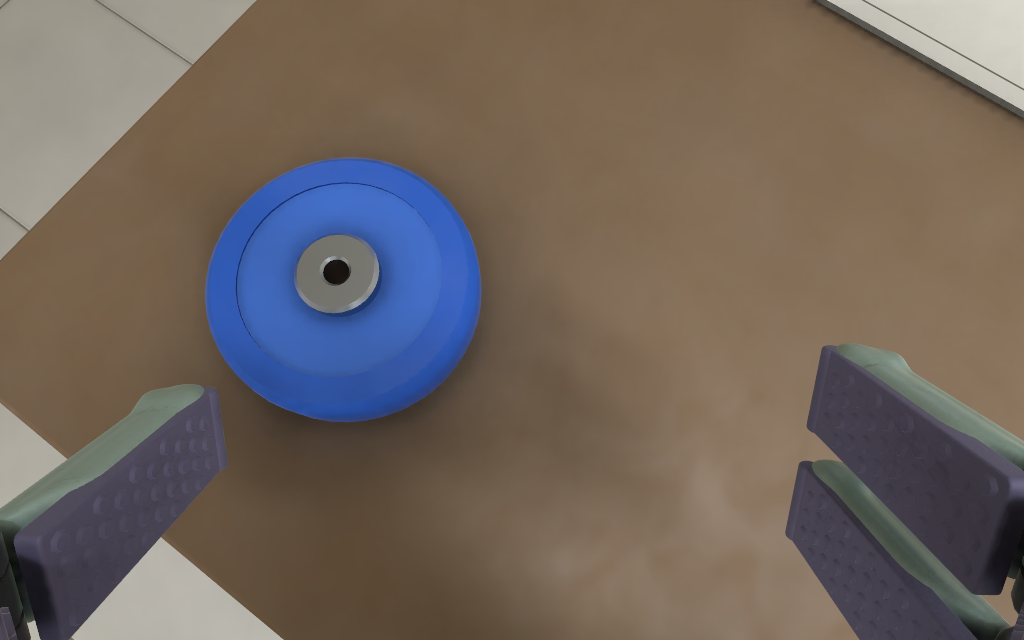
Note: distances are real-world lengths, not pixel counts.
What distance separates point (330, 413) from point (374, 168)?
92 mm

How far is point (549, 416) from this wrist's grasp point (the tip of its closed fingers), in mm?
114

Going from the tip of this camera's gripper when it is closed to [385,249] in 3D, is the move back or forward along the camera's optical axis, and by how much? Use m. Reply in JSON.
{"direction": "forward", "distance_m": 0.095}

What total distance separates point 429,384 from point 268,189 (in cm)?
9.5

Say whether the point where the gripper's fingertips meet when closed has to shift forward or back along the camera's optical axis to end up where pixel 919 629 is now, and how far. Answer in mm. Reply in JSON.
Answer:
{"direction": "back", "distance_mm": 37}

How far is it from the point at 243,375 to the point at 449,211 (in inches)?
3.64

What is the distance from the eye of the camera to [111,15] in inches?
50.97

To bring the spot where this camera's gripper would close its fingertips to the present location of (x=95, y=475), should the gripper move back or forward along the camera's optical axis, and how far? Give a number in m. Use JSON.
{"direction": "back", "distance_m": 0.035}

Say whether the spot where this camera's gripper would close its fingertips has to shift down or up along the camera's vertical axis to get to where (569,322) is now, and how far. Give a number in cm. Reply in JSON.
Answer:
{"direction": "up", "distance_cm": 2.3}

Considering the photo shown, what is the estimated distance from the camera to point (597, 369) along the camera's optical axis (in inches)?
9.68

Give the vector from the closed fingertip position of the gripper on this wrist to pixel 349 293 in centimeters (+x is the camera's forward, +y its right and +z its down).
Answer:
(8.4, -5.6, -3.3)

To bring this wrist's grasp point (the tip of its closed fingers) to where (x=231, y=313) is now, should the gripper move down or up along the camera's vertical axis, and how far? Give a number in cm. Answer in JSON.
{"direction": "up", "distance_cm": 2.6}

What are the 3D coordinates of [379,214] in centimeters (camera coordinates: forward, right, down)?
(22.7, -4.9, -3.9)

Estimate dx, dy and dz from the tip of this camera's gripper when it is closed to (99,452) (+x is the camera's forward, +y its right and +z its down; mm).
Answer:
(-30, -67, -2)

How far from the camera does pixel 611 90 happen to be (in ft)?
0.917

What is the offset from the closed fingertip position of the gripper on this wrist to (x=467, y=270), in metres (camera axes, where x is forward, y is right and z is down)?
(0.091, -0.016, -0.042)

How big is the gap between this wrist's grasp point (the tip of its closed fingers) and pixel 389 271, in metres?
0.111

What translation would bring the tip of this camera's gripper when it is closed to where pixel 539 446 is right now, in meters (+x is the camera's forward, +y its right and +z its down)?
(0.110, 0.011, 0.025)

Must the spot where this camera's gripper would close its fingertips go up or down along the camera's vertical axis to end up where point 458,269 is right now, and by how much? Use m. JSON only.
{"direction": "up", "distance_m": 0.042}

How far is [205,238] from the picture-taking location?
260 millimetres
